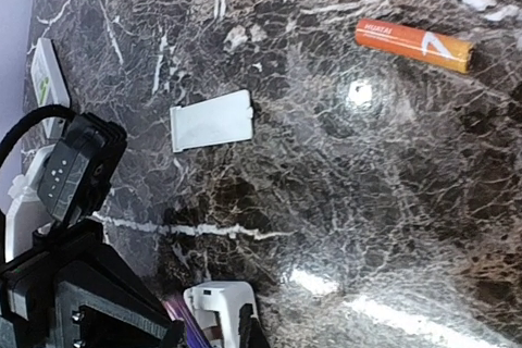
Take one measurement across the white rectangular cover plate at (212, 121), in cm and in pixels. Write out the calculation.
True size ≈ 2.4 cm
Opposite edges: (207, 100), (216, 145)
Apparent size = √((216 − 207)² + (145 − 100)²) = 46 px
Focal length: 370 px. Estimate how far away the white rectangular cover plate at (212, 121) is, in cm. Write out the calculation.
Depth = focal length × true size / apparent size = 370 × 2.4 / 46 = 19.3 cm
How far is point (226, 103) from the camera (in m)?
0.19
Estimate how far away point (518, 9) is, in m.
0.08
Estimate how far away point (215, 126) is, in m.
0.19
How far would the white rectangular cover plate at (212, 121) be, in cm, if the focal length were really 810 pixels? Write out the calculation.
Depth = focal length × true size / apparent size = 810 × 2.4 / 46 = 42.3 cm
